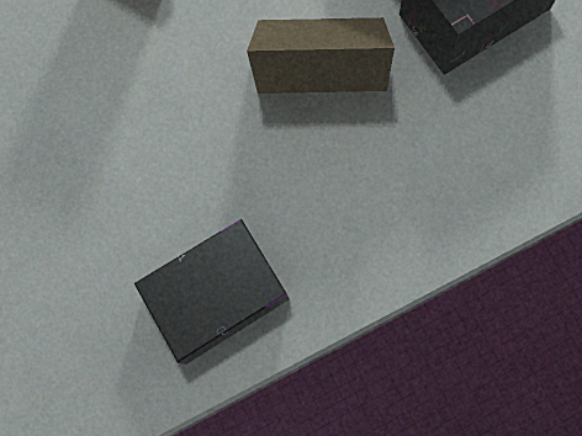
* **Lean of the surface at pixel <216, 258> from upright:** 90 degrees
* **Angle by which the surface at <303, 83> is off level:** 90 degrees
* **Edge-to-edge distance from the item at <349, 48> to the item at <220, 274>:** 7cm
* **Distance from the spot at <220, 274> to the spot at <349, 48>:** 11cm
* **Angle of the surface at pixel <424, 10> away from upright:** 0 degrees
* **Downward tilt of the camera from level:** 77 degrees
